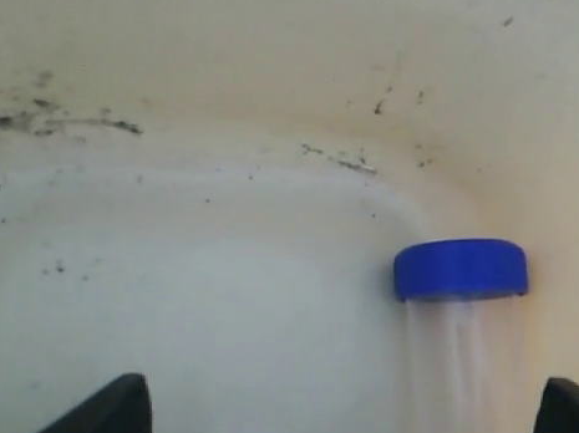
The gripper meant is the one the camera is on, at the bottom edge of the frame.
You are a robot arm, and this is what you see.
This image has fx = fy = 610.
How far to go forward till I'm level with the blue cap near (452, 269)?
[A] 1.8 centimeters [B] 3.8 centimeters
[B] 3.8 centimeters

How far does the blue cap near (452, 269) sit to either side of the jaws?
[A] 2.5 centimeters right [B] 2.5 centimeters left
[A] 2.5 centimeters right

